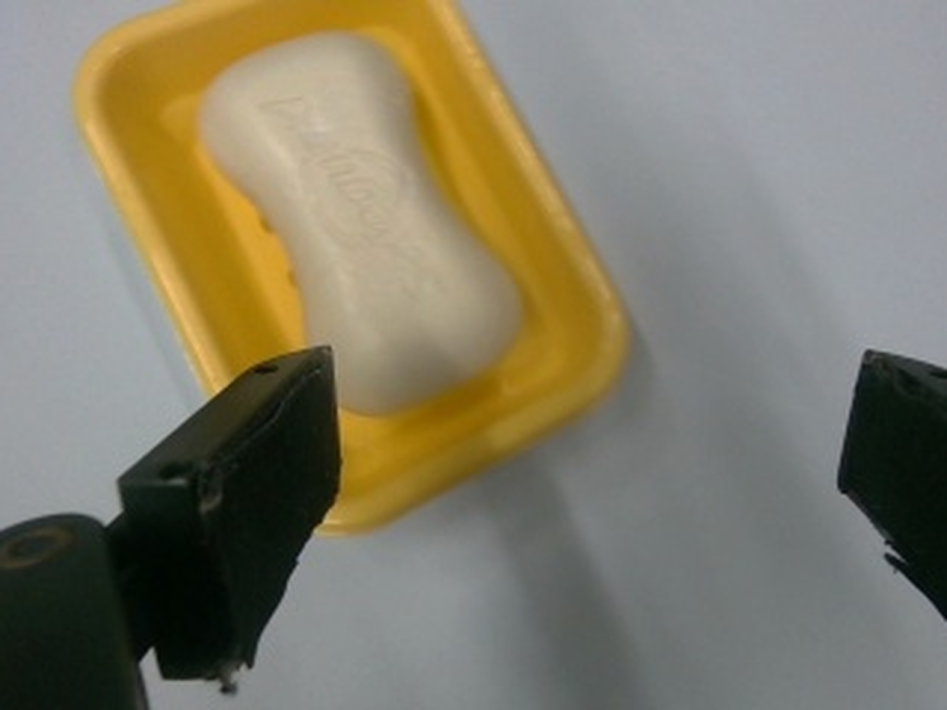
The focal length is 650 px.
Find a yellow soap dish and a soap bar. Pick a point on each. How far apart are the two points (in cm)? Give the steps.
Yellow soap dish: pixel (214, 258), depth ≈ 16.0 cm
Soap bar: pixel (409, 303), depth ≈ 14.1 cm
Offset in the image plane ≈ 5.4 cm
Depth offset = 16.0 - 14.1 = 1.9 cm
Total distance = √(offset in the image plane² + depth offset²) = √(5.4² + 1.9²) = 5.7 cm
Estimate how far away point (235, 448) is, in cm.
6.8
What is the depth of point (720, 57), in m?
0.21
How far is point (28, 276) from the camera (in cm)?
17.1
